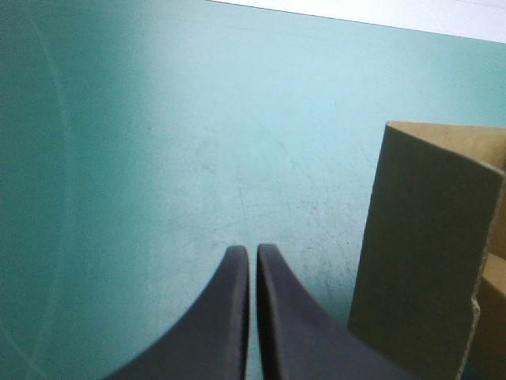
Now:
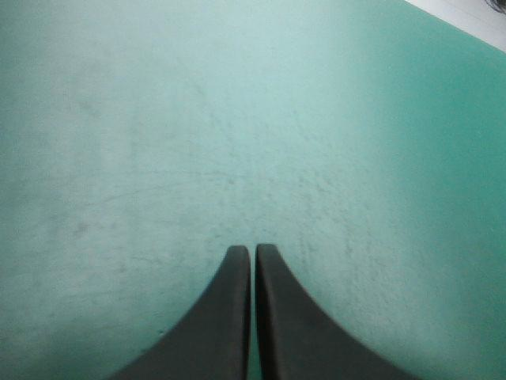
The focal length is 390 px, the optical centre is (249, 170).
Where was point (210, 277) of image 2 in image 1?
[308, 277]
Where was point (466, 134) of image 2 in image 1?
out of view
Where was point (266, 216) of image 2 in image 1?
[347, 231]
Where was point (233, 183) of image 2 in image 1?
[316, 208]
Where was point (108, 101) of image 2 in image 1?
[220, 162]
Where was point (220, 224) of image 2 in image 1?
[310, 238]
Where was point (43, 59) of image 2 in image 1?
[177, 142]
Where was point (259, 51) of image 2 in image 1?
[325, 109]
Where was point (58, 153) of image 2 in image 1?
[193, 199]
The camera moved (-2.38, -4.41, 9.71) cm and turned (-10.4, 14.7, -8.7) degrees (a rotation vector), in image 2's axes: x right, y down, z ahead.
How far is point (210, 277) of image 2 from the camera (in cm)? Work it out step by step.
In image 1: (308, 277)
Lens distortion: small
With the camera's turn undone = (308, 277) rotated by (10.4, -14.7, 8.7) degrees = (196, 203)
Disparity in y = 203 - 277 = -74 px
Pixels from centre = 203 - 170 = 33 px
Depth = (focal length * move down - pixels from centre * move ahead) / disparity = (390 * (-4.41) - 33 * 9.71) / (-74) = (-1719.9 - 320.43) / (-74) = -2040.33 / (-74) = 27.6 cm
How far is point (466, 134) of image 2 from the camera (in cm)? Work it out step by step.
In image 1: out of view, so can't triangulate
Depth by eye ~ 56.2 cm
